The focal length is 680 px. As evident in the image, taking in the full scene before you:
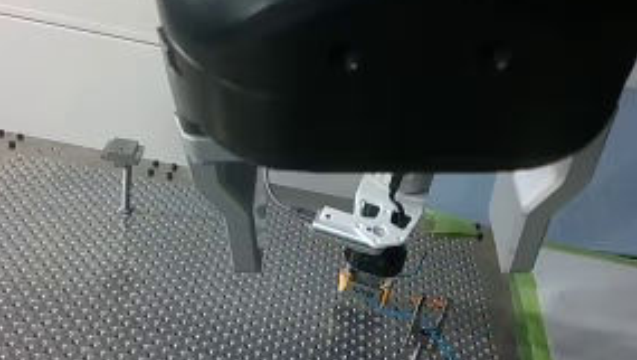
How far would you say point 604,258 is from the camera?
1.105 meters

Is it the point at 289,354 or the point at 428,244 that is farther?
the point at 428,244

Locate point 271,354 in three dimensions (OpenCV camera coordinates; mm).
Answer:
(-53, 198, 761)

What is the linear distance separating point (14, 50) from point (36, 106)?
12.9 cm

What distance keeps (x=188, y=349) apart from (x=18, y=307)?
0.638 feet

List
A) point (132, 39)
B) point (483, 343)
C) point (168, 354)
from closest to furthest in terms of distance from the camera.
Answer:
point (168, 354) → point (483, 343) → point (132, 39)

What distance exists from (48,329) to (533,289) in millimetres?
648

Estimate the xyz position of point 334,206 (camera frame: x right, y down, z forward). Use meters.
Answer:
(0.025, 0.043, 1.081)

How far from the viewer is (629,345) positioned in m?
0.916

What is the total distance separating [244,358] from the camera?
0.746 m

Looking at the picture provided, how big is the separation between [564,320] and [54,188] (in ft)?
2.421

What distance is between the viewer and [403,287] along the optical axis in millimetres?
920

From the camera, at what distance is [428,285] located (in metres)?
0.934

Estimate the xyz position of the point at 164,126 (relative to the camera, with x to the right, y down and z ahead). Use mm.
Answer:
(-350, -121, 1561)

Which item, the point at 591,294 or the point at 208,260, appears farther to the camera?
the point at 591,294

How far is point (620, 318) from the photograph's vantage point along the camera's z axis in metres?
0.966

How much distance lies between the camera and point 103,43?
58.23 inches

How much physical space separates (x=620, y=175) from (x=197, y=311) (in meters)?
0.856

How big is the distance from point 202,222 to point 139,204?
9.4cm

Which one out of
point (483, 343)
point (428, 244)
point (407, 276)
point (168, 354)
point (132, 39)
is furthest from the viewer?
point (132, 39)

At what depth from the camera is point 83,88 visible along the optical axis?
1.529 m

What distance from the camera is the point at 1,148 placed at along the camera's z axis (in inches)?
40.98

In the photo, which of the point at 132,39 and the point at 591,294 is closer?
the point at 591,294
